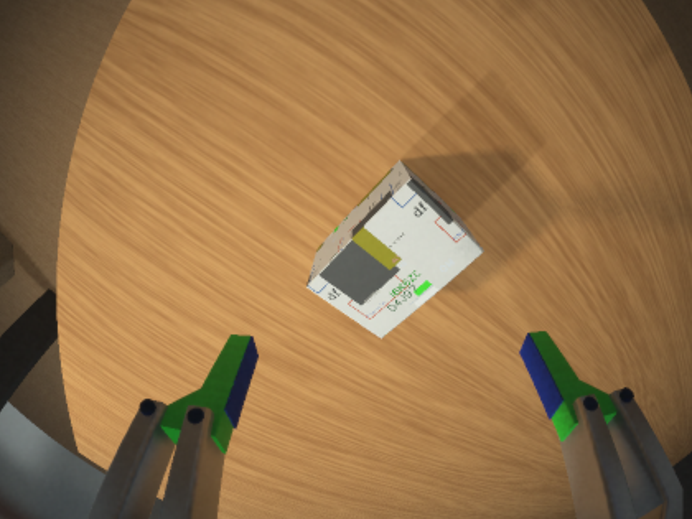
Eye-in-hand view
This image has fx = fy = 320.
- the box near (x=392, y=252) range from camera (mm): 138
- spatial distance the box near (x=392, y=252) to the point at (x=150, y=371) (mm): 267
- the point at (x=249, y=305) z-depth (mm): 209
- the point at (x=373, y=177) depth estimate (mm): 164
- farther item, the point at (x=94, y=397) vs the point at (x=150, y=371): point at (x=94, y=397)
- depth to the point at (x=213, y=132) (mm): 155
